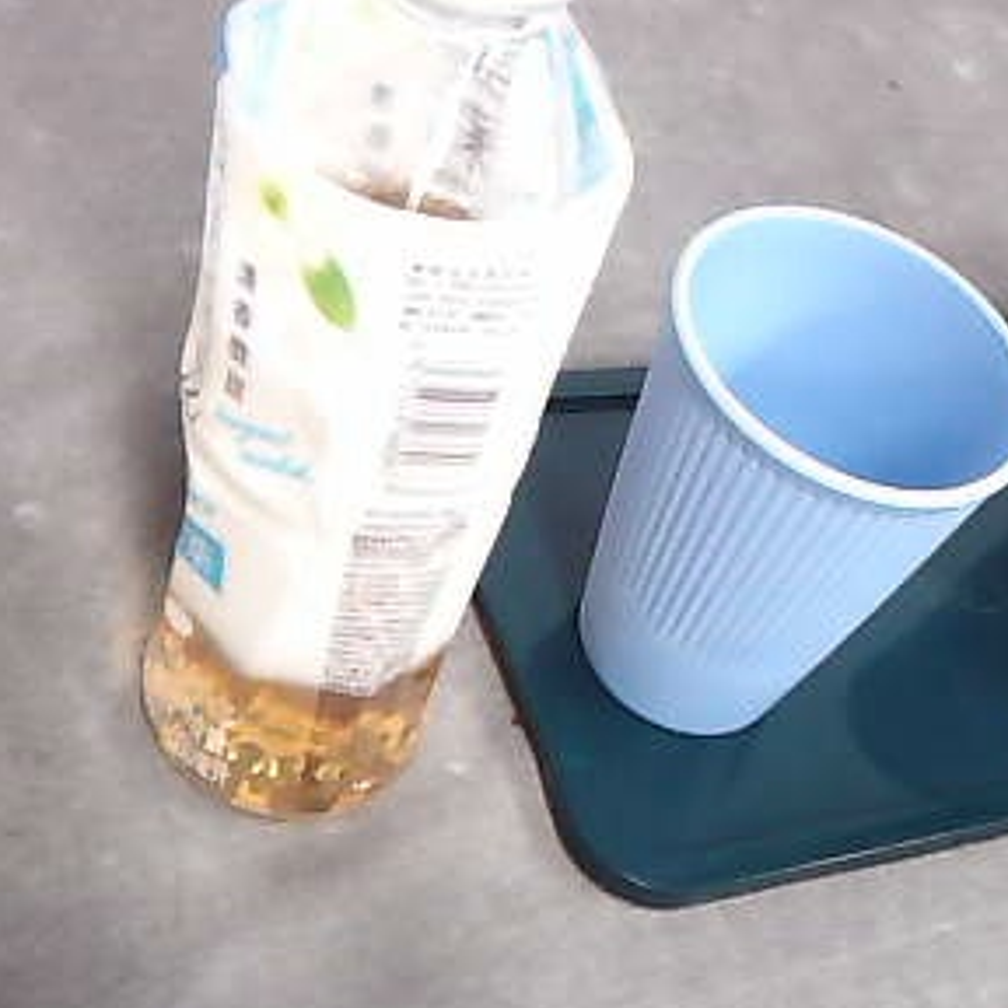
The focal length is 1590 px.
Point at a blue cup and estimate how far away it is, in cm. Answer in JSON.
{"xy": [841, 393], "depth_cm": 37.7}
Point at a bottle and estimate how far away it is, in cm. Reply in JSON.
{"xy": [421, 173], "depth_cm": 22.8}
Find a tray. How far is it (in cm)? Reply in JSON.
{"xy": [1002, 698], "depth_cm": 43.7}
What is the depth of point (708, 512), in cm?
32.7
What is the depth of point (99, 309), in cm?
41.7
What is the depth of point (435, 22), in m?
0.21
